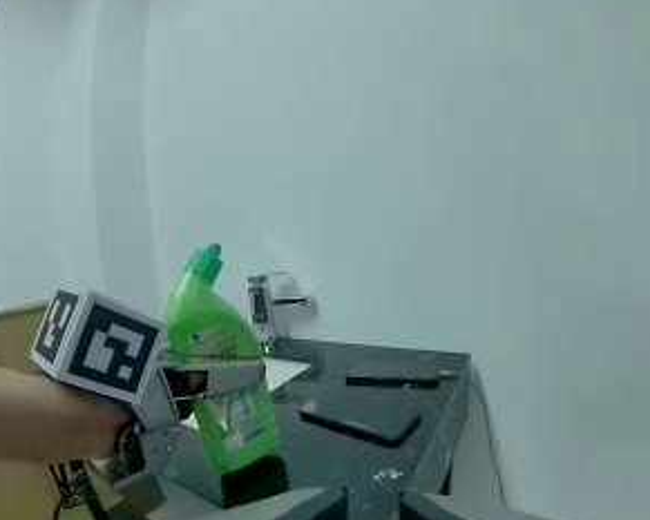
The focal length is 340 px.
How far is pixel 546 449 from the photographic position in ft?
1.723

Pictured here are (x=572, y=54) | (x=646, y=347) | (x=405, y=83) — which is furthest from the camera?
(x=405, y=83)

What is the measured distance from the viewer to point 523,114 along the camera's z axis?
0.532 meters

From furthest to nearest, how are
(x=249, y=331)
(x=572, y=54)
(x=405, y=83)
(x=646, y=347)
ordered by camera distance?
(x=405, y=83) > (x=572, y=54) > (x=646, y=347) > (x=249, y=331)

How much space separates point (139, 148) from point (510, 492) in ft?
4.790

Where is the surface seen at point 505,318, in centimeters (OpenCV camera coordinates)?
(34.0, 10.2, 57.2)

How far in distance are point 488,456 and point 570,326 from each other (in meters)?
0.335

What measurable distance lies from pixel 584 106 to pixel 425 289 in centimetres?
45.1

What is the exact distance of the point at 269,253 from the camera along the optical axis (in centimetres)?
86.7

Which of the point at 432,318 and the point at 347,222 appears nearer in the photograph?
the point at 432,318

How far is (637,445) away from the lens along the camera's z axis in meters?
0.421

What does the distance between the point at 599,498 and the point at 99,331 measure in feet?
2.926

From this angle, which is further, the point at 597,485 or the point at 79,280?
the point at 79,280

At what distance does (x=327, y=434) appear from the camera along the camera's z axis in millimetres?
392

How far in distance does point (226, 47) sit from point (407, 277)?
2.600 ft

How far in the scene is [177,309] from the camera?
29.5cm

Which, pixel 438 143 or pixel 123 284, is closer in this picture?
pixel 438 143

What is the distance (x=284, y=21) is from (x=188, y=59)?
1.185 ft

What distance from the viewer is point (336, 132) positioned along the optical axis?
2.417 feet

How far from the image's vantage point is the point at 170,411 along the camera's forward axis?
0.249 m

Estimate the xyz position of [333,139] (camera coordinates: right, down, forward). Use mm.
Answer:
(16, -264, 740)

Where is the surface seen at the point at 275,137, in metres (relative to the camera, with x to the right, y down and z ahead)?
(-0.121, -0.296, 0.822)

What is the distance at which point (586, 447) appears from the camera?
480 millimetres
